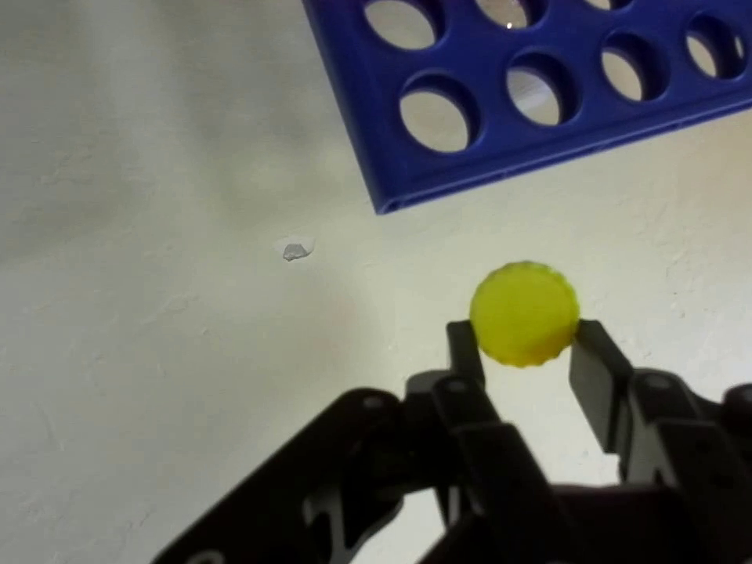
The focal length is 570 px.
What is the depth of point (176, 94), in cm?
29.4
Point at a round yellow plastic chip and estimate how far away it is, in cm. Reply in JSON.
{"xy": [522, 310], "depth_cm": 16.5}
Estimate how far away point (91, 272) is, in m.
0.27
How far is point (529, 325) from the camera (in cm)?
16.5
